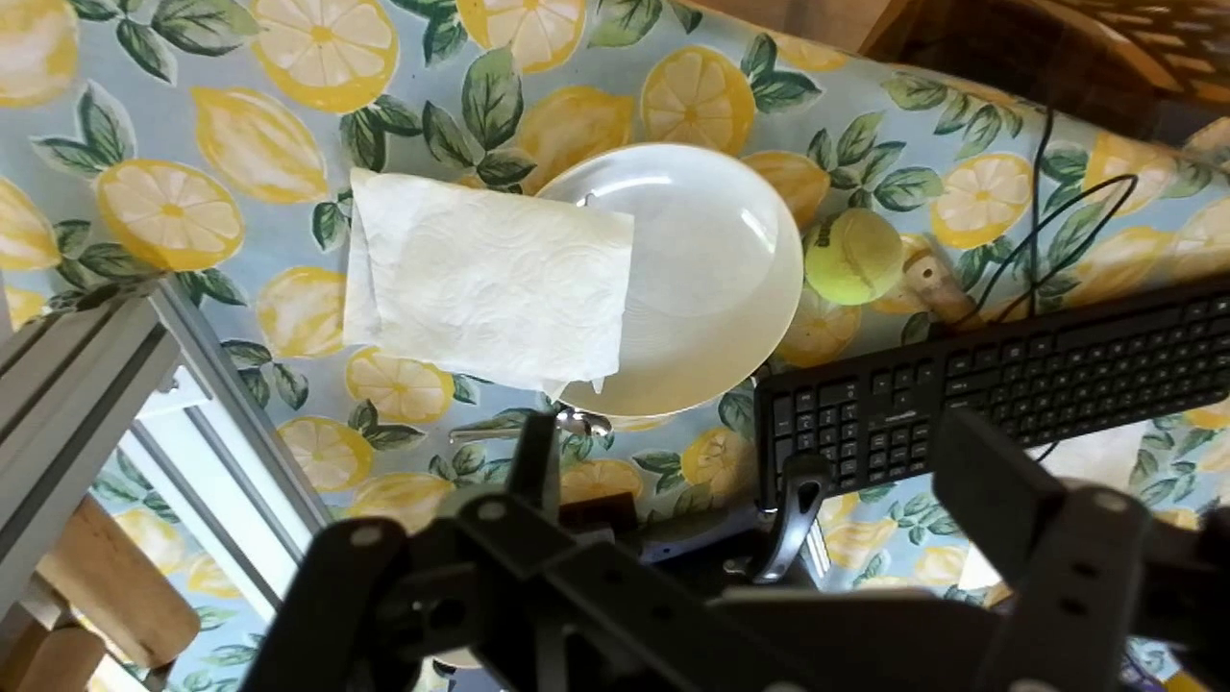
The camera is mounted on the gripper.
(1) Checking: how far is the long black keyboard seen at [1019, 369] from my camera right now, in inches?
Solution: Approx. 23.2 in
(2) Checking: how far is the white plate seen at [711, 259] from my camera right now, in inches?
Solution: Approx. 20.0 in
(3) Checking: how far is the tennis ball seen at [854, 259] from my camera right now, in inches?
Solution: Approx. 18.4 in
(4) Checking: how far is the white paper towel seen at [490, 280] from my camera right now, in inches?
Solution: Approx. 18.3 in
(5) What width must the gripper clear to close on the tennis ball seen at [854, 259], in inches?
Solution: Approx. 2.6 in
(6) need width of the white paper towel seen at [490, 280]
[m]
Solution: Approx. 0.190 m
